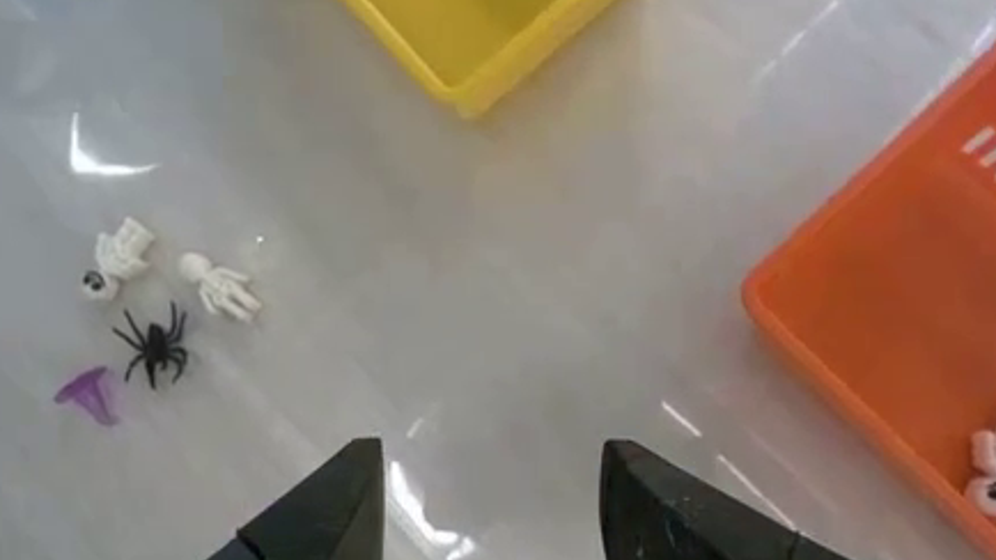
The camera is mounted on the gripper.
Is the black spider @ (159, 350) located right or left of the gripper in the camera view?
left
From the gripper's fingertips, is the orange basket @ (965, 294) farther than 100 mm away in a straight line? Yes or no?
Yes.
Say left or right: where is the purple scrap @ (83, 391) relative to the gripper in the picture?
left
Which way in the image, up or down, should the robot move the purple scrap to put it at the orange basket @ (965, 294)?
up
